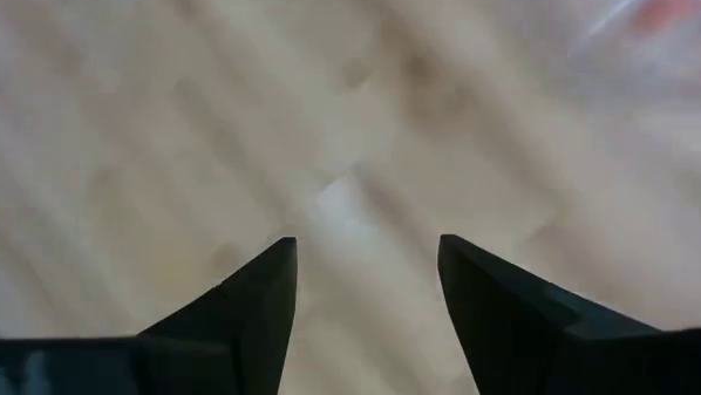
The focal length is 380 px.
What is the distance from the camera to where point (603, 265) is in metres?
0.28

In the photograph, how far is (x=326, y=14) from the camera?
0.30 metres

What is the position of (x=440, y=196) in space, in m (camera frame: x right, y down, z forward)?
(0.068, -0.001, 0.294)

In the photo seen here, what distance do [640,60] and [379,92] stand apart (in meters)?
0.18

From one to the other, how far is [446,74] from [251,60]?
0.513 feet

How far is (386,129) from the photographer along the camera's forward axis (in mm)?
297

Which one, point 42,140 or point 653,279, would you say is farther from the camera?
point 42,140

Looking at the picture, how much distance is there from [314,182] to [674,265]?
26.6cm

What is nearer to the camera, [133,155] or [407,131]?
[407,131]

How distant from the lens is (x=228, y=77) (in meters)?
0.32

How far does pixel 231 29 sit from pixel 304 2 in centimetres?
6.5

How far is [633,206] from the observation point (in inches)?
10.69

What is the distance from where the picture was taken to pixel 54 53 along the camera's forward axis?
1.121ft

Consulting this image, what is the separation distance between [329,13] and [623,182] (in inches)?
9.80

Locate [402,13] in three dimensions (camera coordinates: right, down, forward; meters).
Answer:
(0.039, -0.139, 0.287)

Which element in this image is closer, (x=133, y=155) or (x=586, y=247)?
(x=586, y=247)

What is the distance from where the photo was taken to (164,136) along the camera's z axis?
1.081 feet

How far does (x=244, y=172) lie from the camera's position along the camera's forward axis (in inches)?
12.58

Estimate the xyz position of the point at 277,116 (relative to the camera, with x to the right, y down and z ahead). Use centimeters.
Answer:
(-6.0, -6.6, 31.1)

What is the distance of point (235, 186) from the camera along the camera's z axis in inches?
12.68

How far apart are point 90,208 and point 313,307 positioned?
0.752ft
